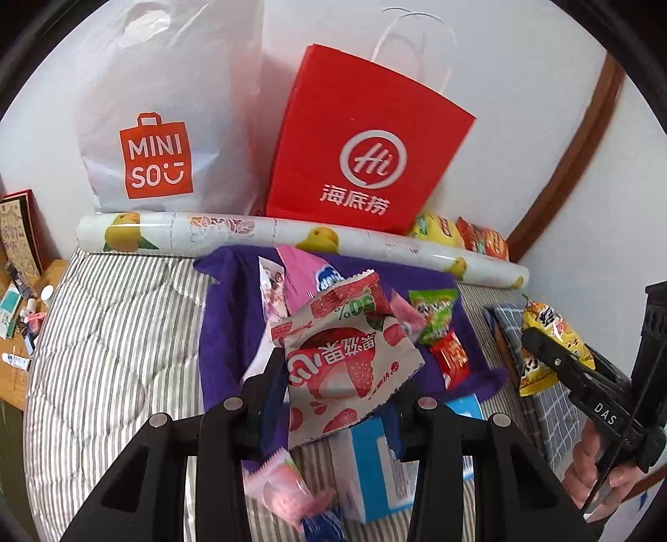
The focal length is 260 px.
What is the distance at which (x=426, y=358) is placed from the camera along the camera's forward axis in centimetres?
30.9

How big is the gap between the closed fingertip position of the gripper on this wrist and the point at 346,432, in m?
0.094

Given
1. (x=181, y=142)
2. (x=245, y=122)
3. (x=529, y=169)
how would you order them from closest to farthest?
(x=181, y=142)
(x=245, y=122)
(x=529, y=169)

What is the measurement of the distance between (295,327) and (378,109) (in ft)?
0.835

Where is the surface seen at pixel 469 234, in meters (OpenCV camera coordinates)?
(0.322, -0.126, 0.516)

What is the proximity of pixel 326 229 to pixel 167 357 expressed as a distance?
0.764 ft

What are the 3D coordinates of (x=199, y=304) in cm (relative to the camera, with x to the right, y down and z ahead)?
(-14.7, 1.7, 26.4)

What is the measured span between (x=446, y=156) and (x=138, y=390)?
45.1 centimetres

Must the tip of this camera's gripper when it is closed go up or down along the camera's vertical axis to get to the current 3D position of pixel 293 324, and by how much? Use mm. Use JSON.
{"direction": "up", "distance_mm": 18}

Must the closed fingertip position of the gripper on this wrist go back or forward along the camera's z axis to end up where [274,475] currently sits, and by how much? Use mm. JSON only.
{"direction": "forward", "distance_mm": 31}

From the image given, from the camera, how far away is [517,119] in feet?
1.115

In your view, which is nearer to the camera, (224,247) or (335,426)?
(335,426)

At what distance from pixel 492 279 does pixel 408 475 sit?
438mm

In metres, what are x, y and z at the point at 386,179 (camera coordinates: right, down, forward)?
(0.075, -0.145, 0.308)

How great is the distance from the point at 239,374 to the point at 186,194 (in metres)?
0.204

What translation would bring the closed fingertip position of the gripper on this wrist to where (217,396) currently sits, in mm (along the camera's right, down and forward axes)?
(-88, 49, 45)

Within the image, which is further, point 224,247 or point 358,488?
point 224,247

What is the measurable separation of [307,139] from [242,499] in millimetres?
305

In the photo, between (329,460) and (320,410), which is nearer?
(320,410)

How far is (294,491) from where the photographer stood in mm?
156

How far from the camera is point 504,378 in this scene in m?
0.280

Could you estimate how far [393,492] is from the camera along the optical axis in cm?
14.7

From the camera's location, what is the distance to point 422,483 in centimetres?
4.9

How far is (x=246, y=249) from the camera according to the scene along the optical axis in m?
0.284

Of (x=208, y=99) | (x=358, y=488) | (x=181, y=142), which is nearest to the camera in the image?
(x=358, y=488)

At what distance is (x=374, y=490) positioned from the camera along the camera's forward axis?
5.76 inches

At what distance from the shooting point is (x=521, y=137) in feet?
1.230
